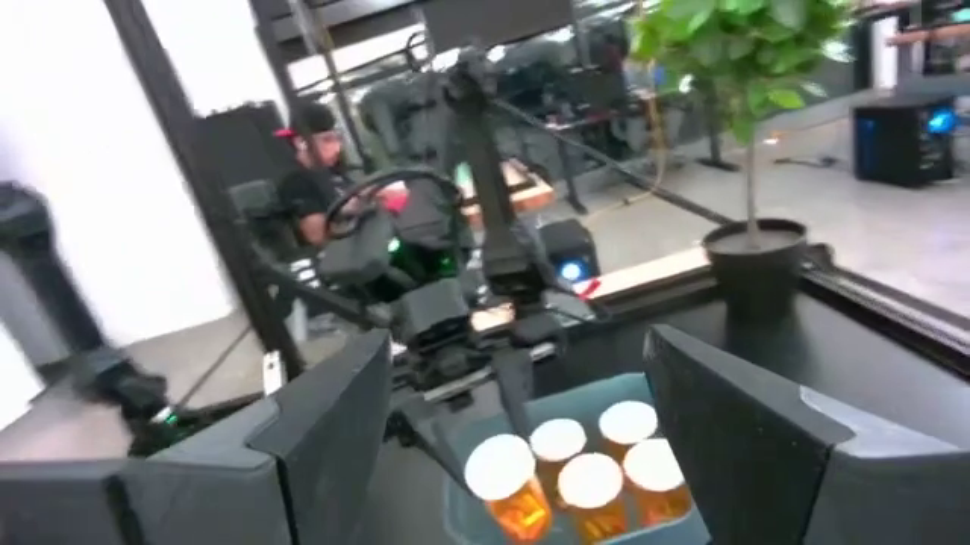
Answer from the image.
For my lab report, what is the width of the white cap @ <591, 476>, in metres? 0.05 metres
